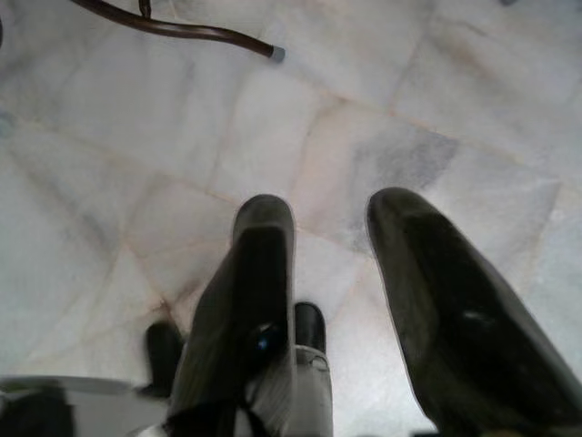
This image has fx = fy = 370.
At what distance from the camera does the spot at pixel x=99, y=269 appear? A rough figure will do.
Seen from the camera, the spot at pixel x=99, y=269 lies at a depth of 668 mm.
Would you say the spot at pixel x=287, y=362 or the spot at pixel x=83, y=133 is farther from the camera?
Checking the spot at pixel x=287, y=362 against the spot at pixel x=83, y=133, the farther from the camera turns out to be the spot at pixel x=83, y=133.
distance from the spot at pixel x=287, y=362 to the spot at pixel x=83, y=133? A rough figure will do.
The direct distance between the spot at pixel x=287, y=362 and the spot at pixel x=83, y=133 works out to 794 mm.
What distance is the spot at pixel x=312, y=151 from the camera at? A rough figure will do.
The depth of the spot at pixel x=312, y=151 is 664 mm.
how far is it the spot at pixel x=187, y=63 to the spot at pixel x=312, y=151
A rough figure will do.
Straight-line distance, the spot at pixel x=187, y=63 to the spot at pixel x=312, y=151: 301 mm.
